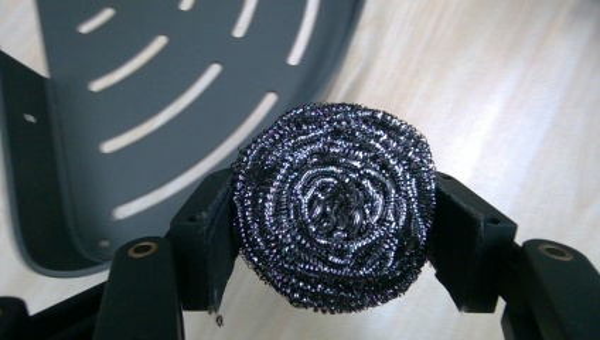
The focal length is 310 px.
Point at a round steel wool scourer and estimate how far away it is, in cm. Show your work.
Position in the image: (334, 172)
Edges: (333, 104), (333, 312)
Size in the image = 312 - 104 = 208 px
True size ≈ 5.5 cm
Depth = focal length * true size / size in the image = 310 * 5.5 / 208 = 8.2 cm
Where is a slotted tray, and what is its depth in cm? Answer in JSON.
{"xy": [180, 74], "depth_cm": 19.2}
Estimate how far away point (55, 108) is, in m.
0.19
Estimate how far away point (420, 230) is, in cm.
8.2
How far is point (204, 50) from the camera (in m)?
0.20
